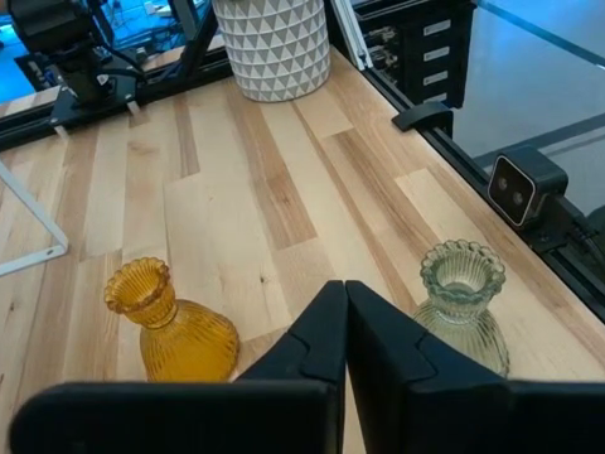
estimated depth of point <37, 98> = 74.5 cm
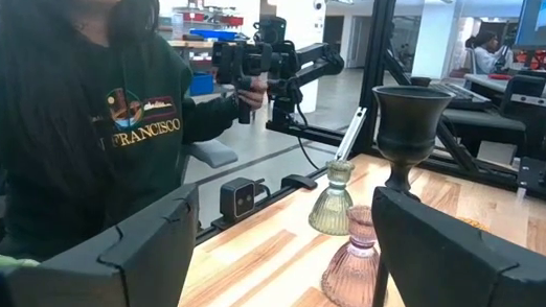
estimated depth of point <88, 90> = 48.6 cm
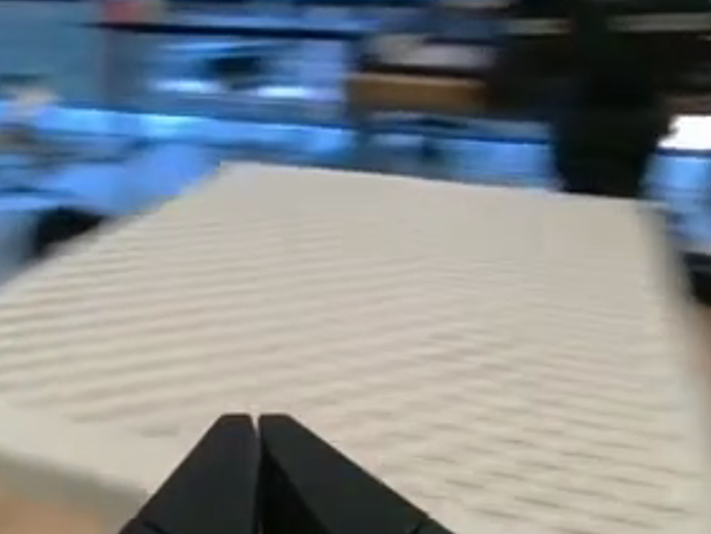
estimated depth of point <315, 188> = 43.8 cm
